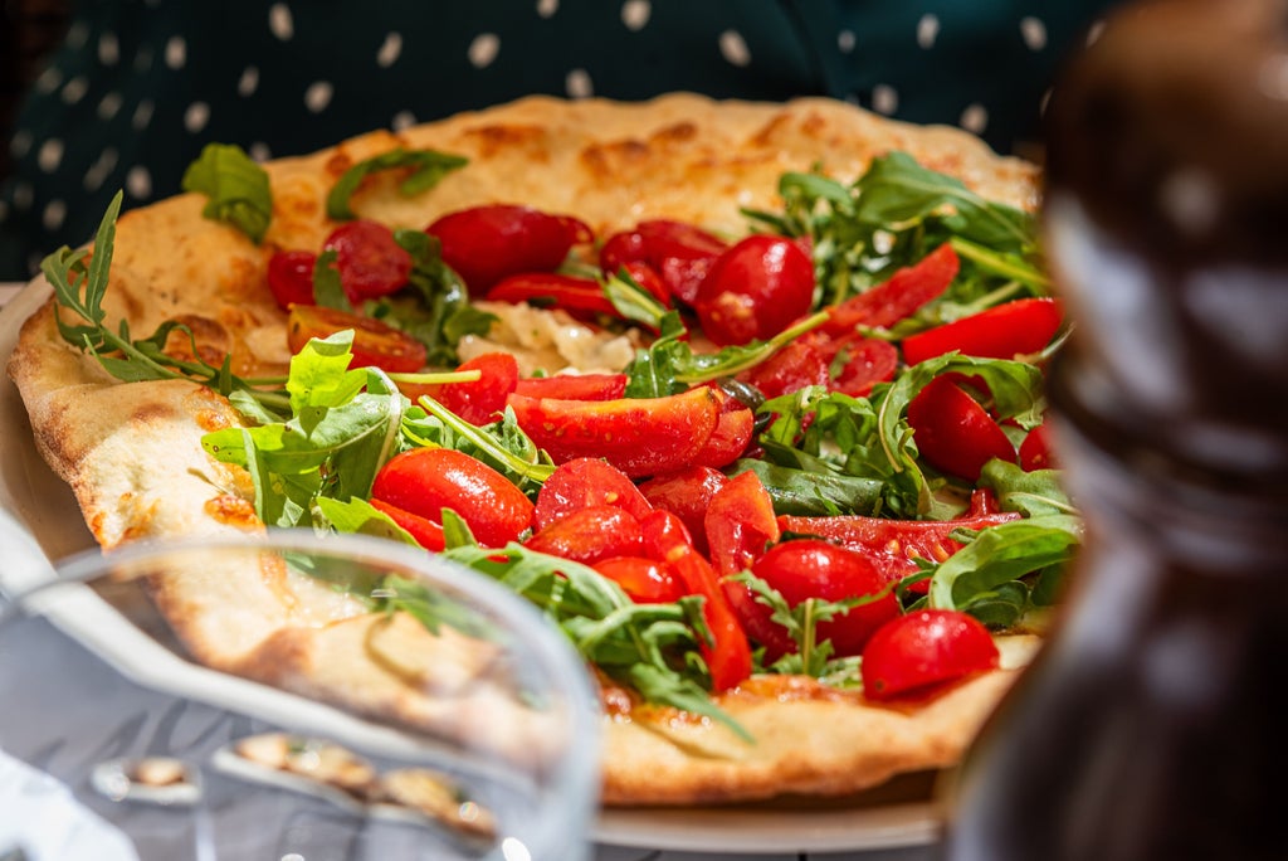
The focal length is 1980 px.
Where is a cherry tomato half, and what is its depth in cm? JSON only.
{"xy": [505, 241], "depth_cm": 61.5}
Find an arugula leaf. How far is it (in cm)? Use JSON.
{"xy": [391, 161], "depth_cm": 64.8}
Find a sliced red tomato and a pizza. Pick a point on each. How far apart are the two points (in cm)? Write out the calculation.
Sliced red tomato: pixel (894, 536), depth ≈ 48.5 cm
Pizza: pixel (596, 419), depth ≈ 50.4 cm
Offset across the image ≈ 7.9 cm
Depth offset = 50.4 − 48.5 = 1.9 cm
Total distance = √(offset across the image² + depth offset²) = √(7.9² + 1.9²) = 8.1 cm
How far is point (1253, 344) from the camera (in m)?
0.293
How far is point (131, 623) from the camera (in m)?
0.361
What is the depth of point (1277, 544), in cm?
29.9
